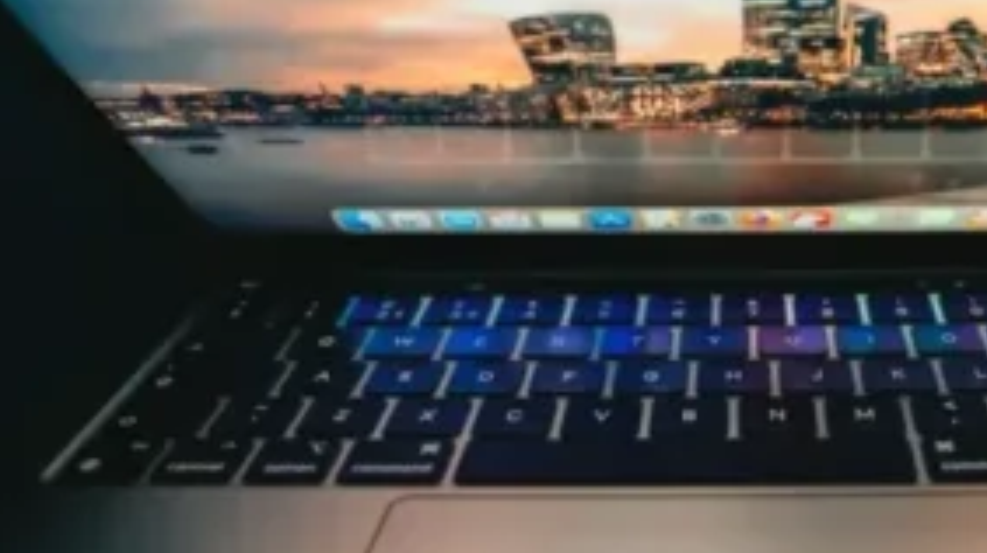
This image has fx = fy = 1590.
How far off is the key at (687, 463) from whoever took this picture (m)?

approximately 0.301 metres

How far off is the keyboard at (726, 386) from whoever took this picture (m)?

approximately 0.328 metres

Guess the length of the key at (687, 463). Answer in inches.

approximately 3.4 inches

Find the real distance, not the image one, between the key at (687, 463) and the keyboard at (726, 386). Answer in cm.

approximately 3.1 centimetres

